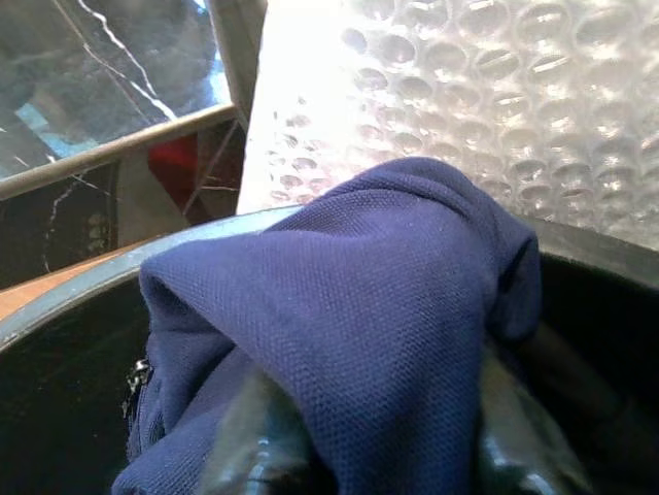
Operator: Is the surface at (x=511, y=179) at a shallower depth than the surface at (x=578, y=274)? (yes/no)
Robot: no
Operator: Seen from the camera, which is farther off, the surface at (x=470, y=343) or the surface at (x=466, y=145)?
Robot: the surface at (x=466, y=145)
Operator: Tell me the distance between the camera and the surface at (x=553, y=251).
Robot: 8.9 cm
